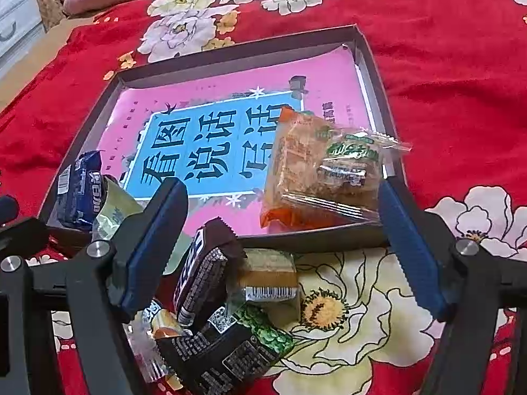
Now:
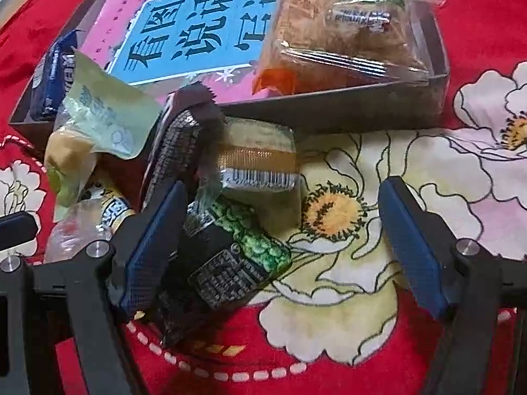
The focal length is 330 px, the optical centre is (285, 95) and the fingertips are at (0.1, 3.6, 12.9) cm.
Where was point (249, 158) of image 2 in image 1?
[263, 278]
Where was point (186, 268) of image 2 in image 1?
[220, 355]
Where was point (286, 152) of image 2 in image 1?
[289, 272]
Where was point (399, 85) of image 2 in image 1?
[371, 224]
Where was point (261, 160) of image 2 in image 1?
[271, 280]
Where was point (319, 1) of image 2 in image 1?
[310, 144]
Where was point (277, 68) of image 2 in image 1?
[279, 207]
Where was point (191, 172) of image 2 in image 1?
[220, 289]
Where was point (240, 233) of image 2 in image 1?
[255, 328]
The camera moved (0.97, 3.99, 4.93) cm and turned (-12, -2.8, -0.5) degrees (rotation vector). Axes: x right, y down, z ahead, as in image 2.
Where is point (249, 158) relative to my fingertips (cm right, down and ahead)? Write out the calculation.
Same point in image 1: (263, 278)
Lens distortion: too large to triangulate
Depth by eye ~ 12.8 cm
Right of the camera = (x - centre x) * depth / focal length = (249 - 285) * 12.8 / 330 = -1.4 cm
Down from the camera = (y - centre y) * depth / focal length = (158 - 95) * 12.8 / 330 = 2.4 cm
From the fingertips = (right, down, depth) - fingertips = (-1.4, 2.4, 12.8) - (0.1, 3.6, 12.9) = (-1.5, -1.2, -0.1) cm
If I closed now, would that point be between the fingertips? maybe
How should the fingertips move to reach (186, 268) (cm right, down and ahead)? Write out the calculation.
Same point in image 1: (220, 355)
Lens distortion: too large to triangulate
Depth by eye ~ 10.9 cm
Right of the camera ~ -3.8 cm
Down from the camera ~ 6.6 cm
From the fingertips = (right, down, depth) - fingertips = (-3.8, 6.6, 10.9) - (0.1, 3.6, 12.9) = (-3.9, 3.0, -2.0) cm
If I closed now, would that point be between the fingertips? no
